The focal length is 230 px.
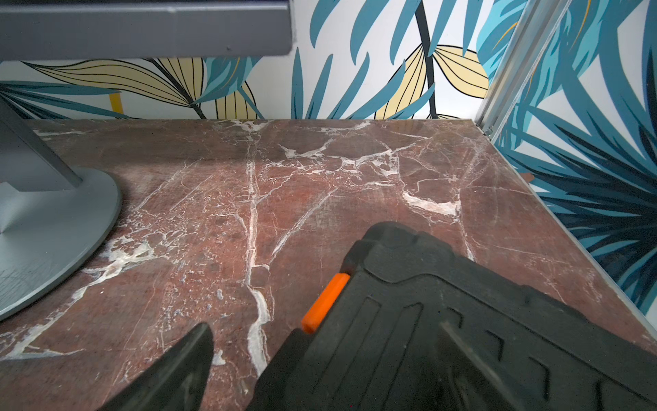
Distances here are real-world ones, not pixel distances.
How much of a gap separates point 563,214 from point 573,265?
0.14m

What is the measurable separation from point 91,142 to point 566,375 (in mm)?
555

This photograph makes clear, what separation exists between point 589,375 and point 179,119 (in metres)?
0.52

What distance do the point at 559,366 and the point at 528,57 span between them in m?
0.41

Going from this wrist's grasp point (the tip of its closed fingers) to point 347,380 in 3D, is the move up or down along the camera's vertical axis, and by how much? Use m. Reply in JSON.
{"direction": "down", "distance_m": 0.018}

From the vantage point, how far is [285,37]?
0.09 meters

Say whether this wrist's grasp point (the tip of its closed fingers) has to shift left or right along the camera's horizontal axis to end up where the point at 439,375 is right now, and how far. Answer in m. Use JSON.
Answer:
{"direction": "right", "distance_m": 0.048}

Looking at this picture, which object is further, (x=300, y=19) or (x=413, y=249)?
(x=300, y=19)

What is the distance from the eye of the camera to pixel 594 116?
27.1 centimetres

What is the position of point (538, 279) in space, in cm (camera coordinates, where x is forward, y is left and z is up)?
(20.5, -19.2, -6.5)

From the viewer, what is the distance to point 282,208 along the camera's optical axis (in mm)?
265

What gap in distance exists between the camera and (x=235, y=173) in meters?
0.31

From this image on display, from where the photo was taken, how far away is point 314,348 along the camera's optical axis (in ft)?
0.34

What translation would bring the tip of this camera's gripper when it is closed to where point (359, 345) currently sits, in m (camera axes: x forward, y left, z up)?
(0.008, -0.016, -0.009)

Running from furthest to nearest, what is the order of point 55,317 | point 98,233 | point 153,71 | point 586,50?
point 153,71 > point 586,50 > point 98,233 > point 55,317

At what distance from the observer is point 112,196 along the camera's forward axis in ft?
0.85

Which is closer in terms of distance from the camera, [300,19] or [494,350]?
[494,350]

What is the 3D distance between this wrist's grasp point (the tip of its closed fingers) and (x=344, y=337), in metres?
0.01

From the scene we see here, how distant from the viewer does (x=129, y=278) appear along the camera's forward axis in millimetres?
209

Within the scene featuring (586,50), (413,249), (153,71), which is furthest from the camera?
(153,71)

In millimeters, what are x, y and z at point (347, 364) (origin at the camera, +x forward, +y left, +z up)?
(98, -10, -65)

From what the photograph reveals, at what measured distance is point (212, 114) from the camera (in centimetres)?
42.9

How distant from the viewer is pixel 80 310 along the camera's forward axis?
0.19 metres

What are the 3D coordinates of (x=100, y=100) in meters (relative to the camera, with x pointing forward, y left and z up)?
(0.406, 0.394, 0.167)

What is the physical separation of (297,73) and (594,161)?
0.41 meters

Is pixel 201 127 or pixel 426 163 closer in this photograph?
pixel 426 163

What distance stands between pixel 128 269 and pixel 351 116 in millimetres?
384
